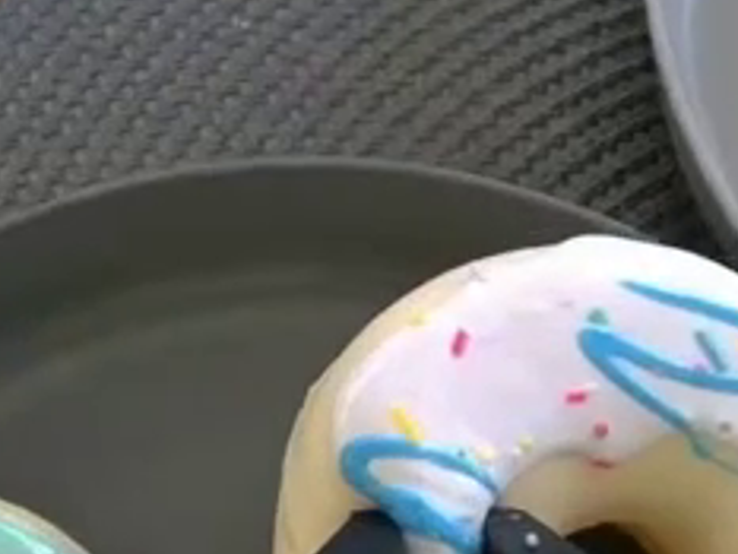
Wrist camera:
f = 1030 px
i need the depth for the spot at column 606, row 441
Answer in m. Roughly is fine.

Its depth is about 0.11 metres.

What's the depth to the spot at column 502, row 194, in m? Roughly is fine.

0.14 metres or so.

What's the depth of the spot at column 292, row 498 in this frame, in m? Roughly is fine.

Around 0.11 metres.

Between the spot at column 714, row 517 and the spot at column 185, row 61, which is nearer the lens?

Going with the spot at column 714, row 517.

Which lies at a shorter distance from the camera: the spot at column 375, row 413 or the spot at column 483, row 80?

Looks like the spot at column 375, row 413.

Report the point-to-point distance between the spot at column 185, row 61 and the spot at column 714, row 517. Answer in m. Roughly is fine.

Just about 0.12 metres.

